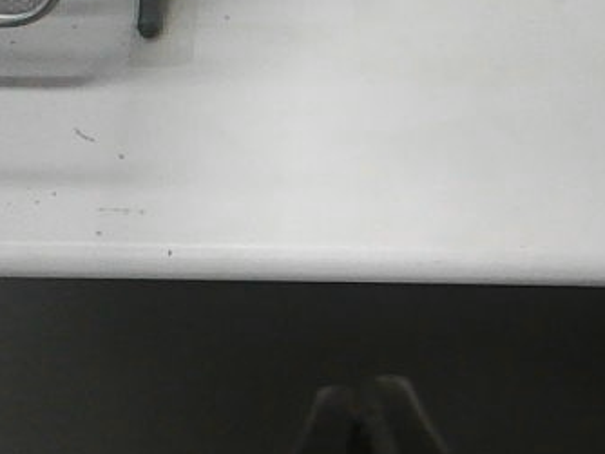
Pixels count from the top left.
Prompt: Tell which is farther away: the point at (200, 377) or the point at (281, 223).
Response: the point at (200, 377)

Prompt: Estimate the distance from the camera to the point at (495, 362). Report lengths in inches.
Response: 42.6 inches

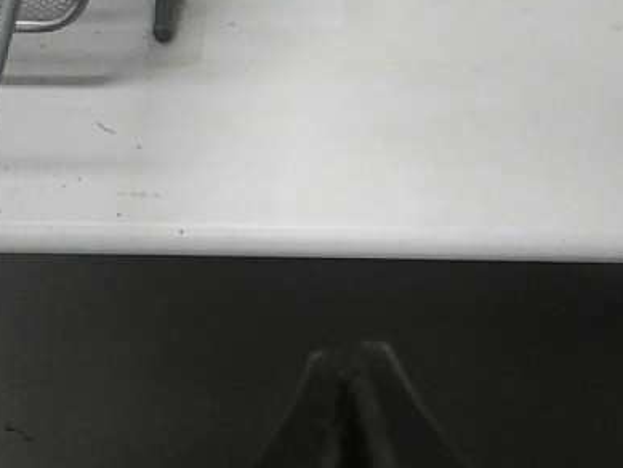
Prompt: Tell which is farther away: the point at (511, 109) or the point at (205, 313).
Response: the point at (205, 313)

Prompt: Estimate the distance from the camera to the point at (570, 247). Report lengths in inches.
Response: 14.3 inches

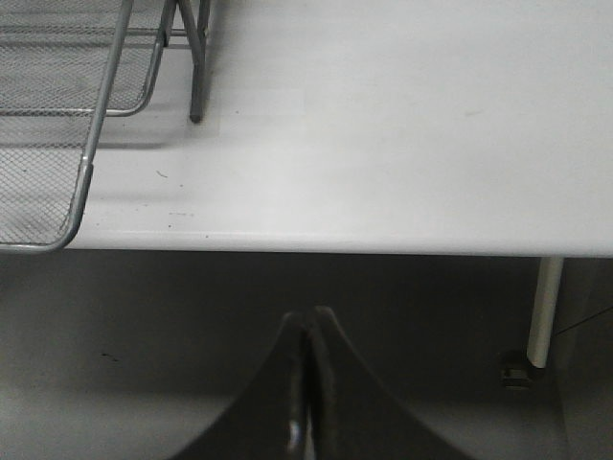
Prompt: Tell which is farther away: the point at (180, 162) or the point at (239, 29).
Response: the point at (239, 29)

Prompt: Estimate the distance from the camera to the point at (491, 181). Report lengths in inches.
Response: 15.1 inches

